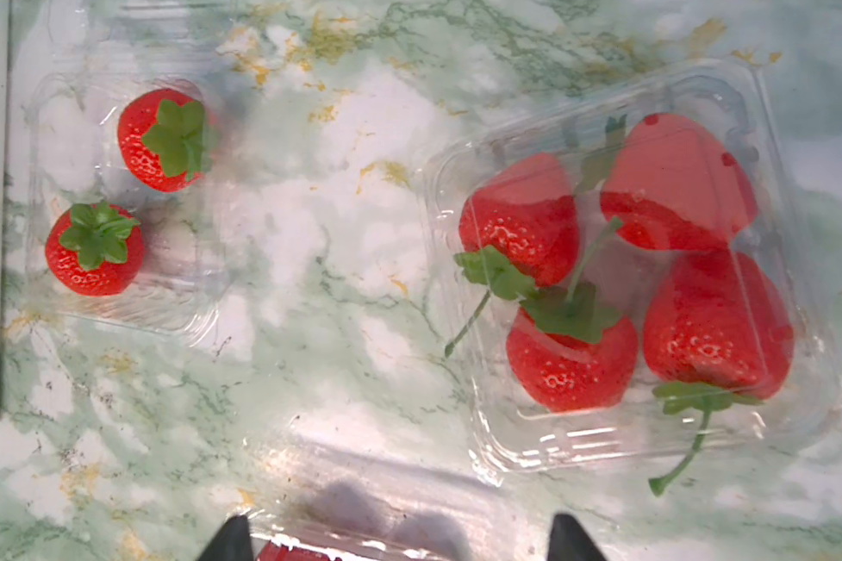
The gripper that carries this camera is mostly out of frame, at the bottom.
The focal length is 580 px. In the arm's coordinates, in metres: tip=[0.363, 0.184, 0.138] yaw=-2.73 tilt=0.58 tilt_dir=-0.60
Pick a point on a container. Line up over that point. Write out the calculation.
Container: pixel (658, 149)
Where the gripper would land: (498, 375)
Gap right in the picture ~ 0.050 m
Gap up in the picture ~ 0.071 m
Picture right, in the arm's axes = (cos(yaw), sin(yaw)) = (cos(-2.73), sin(-2.73)) = (-0.916, -0.400)
Picture up, in the arm's axes = (-sin(yaw), cos(yaw)) = (0.400, -0.916)
Move = gap right * picture right + gap up * picture up = 0.050 * (-0.916, -0.400) + 0.071 * (0.400, -0.916) = (-0.017, -0.085) m
Target = tip + move = (0.363, 0.184) + (-0.017, -0.085) = (0.346, 0.099) m
Length of the move = sqrt((-0.017)**2 + (-0.085)**2) = 0.087 m
Already lined up (within 0.02 m)? 0.087 >= 0.02, so no
